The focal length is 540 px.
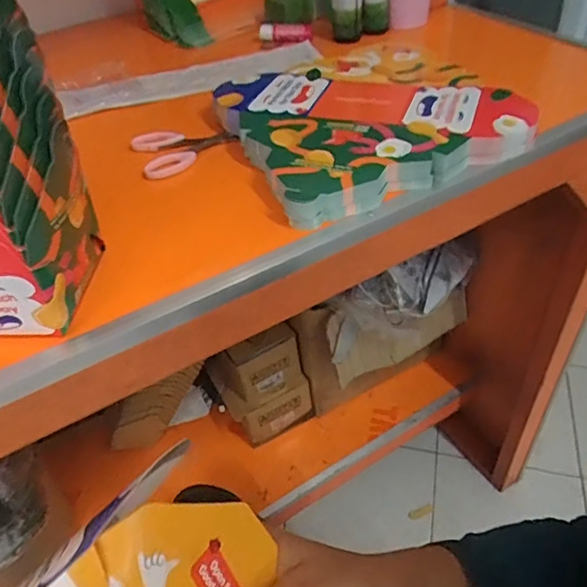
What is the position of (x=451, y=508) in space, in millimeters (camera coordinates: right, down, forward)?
(343, 466, 1161)

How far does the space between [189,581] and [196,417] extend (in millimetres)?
925

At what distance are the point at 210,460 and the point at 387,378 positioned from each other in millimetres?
394

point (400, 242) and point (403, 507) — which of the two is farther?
point (403, 507)

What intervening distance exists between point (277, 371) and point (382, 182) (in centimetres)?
58.8

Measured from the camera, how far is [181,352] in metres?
0.396

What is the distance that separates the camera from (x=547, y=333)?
0.924 metres

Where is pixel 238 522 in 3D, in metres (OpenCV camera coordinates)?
(-0.024, 0.098, 0.230)

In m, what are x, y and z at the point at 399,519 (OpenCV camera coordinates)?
(0.226, 0.483, 1.145)

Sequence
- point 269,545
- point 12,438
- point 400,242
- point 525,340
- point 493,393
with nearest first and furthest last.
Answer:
1. point 269,545
2. point 12,438
3. point 400,242
4. point 525,340
5. point 493,393

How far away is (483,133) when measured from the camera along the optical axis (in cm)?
44.7

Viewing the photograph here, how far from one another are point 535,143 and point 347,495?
89.3 centimetres

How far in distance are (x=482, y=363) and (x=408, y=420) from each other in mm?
189

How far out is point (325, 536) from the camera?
111.8cm

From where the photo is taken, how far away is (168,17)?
72.6cm

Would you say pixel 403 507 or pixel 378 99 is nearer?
pixel 378 99

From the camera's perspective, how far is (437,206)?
456 millimetres

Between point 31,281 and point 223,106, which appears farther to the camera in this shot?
point 223,106

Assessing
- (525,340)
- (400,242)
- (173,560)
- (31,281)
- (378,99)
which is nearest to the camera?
(173,560)

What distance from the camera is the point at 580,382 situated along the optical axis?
4.283 feet

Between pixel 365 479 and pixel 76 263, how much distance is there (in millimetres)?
966

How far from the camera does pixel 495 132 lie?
45.0 cm

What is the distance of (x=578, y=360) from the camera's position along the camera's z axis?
1.297m
